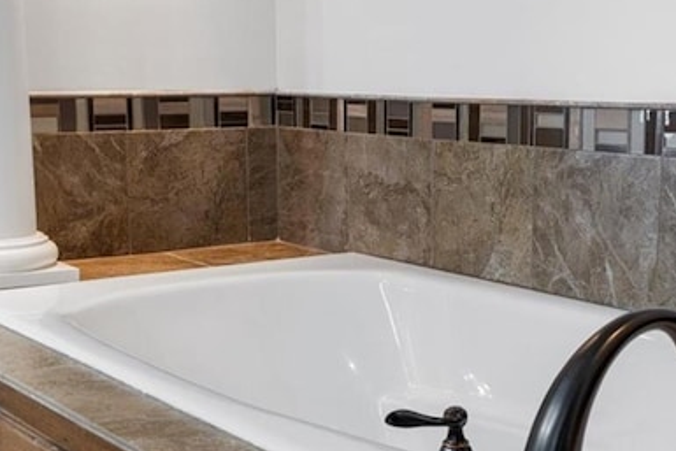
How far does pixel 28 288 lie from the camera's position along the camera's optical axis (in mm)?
2746

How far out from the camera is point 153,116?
3.33m

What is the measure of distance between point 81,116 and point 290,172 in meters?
0.63

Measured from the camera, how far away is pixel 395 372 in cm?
280

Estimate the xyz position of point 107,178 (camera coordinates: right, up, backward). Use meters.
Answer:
(-0.62, 0.13, -3.28)

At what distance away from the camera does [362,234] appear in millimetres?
3208

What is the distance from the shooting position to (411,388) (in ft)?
9.11

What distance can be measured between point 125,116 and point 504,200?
1.14 m

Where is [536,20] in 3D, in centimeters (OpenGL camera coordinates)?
(44, 46, -263)

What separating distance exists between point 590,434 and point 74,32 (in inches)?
68.5

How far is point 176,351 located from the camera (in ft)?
8.77

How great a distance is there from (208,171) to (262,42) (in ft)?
1.36

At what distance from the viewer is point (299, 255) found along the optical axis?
3.34 metres

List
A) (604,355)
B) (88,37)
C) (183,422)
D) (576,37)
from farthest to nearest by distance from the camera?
1. (88,37)
2. (576,37)
3. (183,422)
4. (604,355)

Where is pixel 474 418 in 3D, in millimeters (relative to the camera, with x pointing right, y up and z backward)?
(303, -428, -2607)

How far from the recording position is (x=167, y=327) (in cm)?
269

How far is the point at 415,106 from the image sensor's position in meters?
2.98

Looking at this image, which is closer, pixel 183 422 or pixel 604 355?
pixel 604 355

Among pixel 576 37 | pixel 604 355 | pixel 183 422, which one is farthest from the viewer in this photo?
pixel 576 37

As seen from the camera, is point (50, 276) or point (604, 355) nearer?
point (604, 355)

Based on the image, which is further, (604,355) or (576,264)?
(576,264)

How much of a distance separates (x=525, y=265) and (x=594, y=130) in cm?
37

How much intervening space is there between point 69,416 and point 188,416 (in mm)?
190
